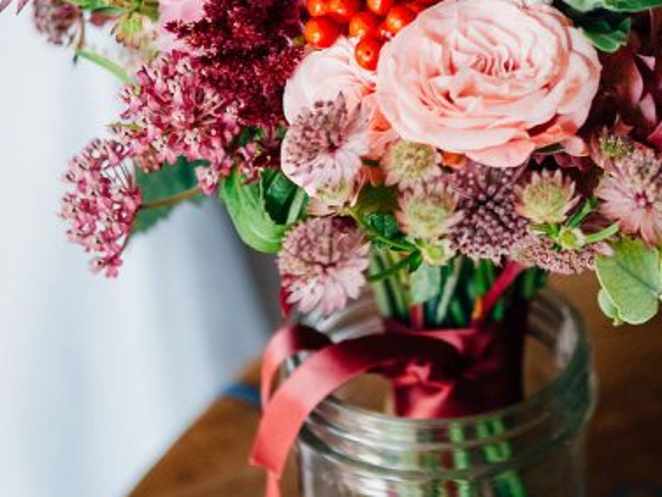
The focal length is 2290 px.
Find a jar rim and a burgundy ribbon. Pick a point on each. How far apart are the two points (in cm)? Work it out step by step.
Jar rim: pixel (448, 434), depth: about 73.6 cm
Burgundy ribbon: pixel (415, 394), depth: about 75.5 cm
Gap across the image: about 1.5 cm
Depth gap = 75.5 - 73.6 = 1.9 cm
Total distance = sqrt(gap across the image^2 + depth gap^2) = sqrt(1.5^2 + 1.9^2) = 2.4 cm
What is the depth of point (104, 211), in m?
0.647
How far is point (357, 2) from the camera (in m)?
0.634
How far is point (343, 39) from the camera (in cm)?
63.7
